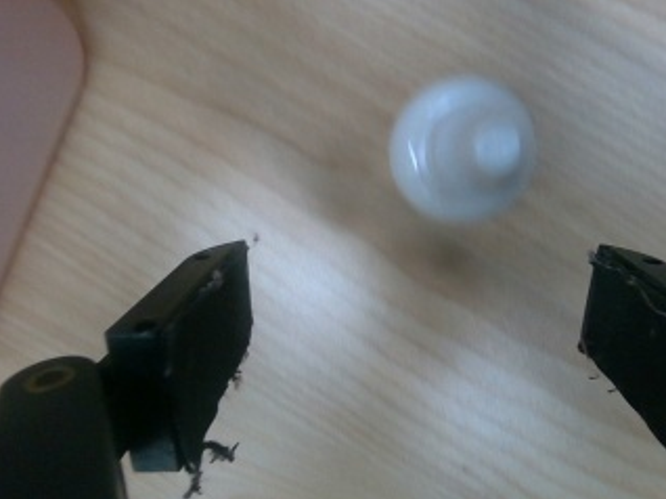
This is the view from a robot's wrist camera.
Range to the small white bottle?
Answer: 14.3cm.
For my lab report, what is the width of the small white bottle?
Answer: 4.5cm.
